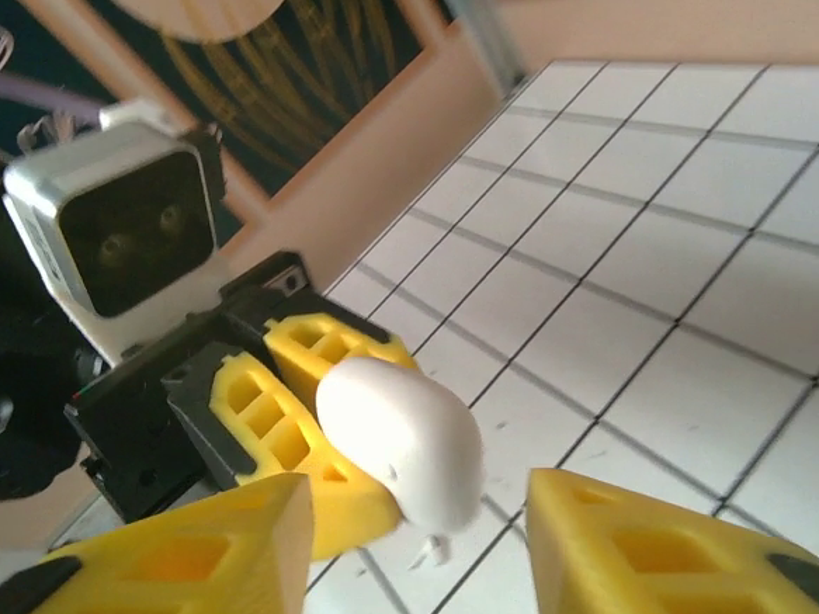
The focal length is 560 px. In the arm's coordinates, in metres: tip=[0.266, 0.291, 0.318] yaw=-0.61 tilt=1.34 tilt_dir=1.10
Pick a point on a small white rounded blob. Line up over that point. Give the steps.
Small white rounded blob: pixel (389, 419)
Where the gripper would land: below the image
Gap right in the image ≈ -0.012 m
Gap up in the image ≈ 0.026 m
Image right, in the arm's axes = (cos(yaw), sin(yaw)) = (cos(-0.61), sin(-0.61)) = (0.820, -0.573)
Image up, in the arm's axes = (-sin(yaw), cos(yaw)) = (0.573, 0.820)
Move = gap right * image right + gap up * image up = -0.012 * (0.820, -0.573) + 0.026 * (0.573, 0.820) = (0.005, 0.028) m
Target = tip + move = (0.266, 0.291) + (0.005, 0.028) = (0.271, 0.319) m
Length of the move = sqrt(0.005^2 + 0.028^2) = 0.028 m
Already lined up (within 0.02 m)? 0.028 >= 0.02, so no
